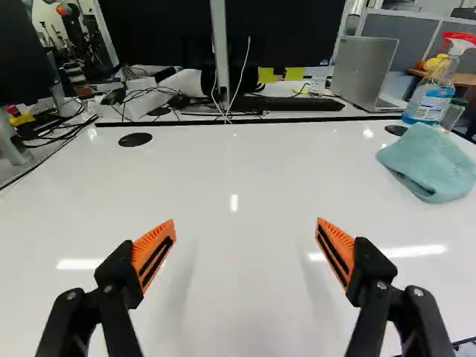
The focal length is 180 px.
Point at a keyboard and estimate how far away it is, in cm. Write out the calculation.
Location: (247, 103)
Edge pixels: (233, 104), (343, 104)
Size in the image = 343 - 233 = 110 px
Physical size ≈ 43.4 cm
Depth = focal length * physical size / size in the image = 180 * 43.4 / 110 = 71.0 cm
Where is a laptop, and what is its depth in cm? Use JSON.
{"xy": [364, 59], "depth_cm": 65.2}
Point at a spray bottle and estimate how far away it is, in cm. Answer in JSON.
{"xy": [427, 107], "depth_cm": 56.4}
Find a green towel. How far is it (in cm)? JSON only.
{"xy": [425, 160], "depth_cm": 36.1}
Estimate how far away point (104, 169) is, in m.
0.383
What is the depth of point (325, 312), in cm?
19.8
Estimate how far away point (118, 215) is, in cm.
29.2
